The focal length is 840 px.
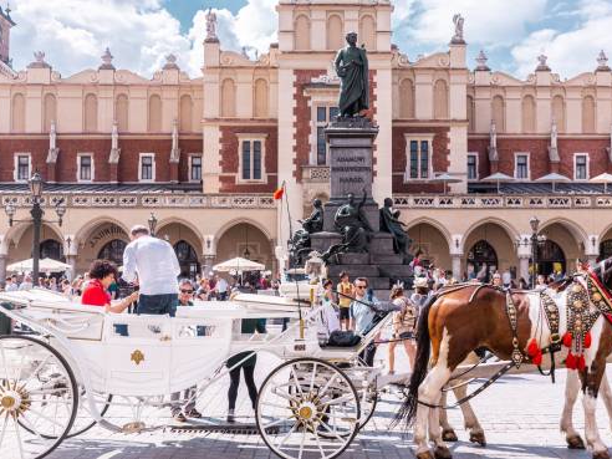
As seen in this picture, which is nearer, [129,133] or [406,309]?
[406,309]

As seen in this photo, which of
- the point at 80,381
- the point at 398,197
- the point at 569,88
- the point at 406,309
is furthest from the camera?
the point at 569,88

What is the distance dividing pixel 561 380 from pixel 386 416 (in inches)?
176

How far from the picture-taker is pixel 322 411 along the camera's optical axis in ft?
23.0

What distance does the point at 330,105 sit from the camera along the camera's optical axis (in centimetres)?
4086

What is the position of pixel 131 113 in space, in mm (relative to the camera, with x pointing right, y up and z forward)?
(-9760, 6468, 47335)

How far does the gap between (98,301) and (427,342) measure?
3370 mm

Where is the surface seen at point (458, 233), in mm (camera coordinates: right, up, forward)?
(7177, -176, 39275)

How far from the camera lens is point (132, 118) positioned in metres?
47.3

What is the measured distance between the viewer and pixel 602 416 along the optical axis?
9211 mm

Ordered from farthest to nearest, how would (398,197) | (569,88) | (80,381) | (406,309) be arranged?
(569,88)
(398,197)
(406,309)
(80,381)

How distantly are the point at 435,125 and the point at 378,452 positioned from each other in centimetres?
3726

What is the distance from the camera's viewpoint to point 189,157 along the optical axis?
47.2m

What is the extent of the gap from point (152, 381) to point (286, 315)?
1.28m

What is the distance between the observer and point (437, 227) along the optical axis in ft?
130

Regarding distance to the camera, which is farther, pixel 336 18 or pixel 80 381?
pixel 336 18

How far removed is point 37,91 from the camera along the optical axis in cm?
4720

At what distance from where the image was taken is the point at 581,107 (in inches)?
1852

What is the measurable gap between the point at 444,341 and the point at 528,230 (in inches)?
1315

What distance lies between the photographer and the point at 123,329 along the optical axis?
741cm

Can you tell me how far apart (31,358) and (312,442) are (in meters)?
2.46

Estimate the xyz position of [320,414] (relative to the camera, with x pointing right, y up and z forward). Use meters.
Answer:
(0.12, -1.55, 7.00)
